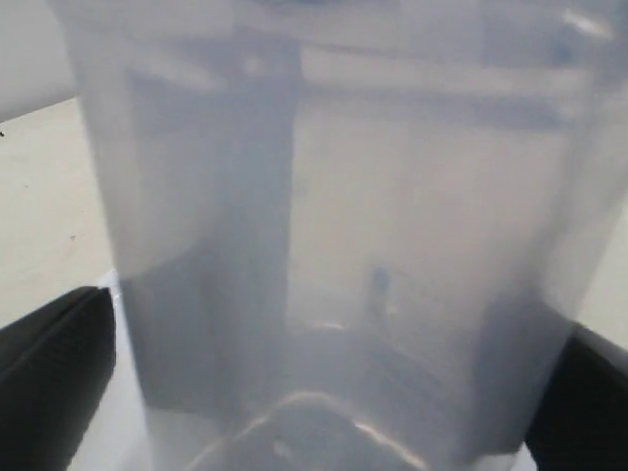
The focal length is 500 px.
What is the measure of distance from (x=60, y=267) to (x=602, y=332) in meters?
0.238

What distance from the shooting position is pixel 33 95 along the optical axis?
0.429m

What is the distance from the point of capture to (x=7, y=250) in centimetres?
24.4

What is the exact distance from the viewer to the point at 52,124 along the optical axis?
397 millimetres

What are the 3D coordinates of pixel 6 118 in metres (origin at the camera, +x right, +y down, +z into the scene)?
(-0.249, -0.095, 0.410)

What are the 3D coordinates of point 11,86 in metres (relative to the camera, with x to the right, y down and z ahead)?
(-0.244, -0.120, 0.407)

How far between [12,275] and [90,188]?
3.56 inches

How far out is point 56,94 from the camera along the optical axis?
453mm

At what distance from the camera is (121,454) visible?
0.154 m

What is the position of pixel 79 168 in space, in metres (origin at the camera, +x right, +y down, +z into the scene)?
(-0.152, -0.043, 0.329)

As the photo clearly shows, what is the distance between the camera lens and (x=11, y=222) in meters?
0.267

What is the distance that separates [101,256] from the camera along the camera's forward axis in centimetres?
24.4

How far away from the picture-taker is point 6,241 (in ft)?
0.823

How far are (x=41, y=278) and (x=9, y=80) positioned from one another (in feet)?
0.848

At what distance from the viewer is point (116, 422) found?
16.3cm
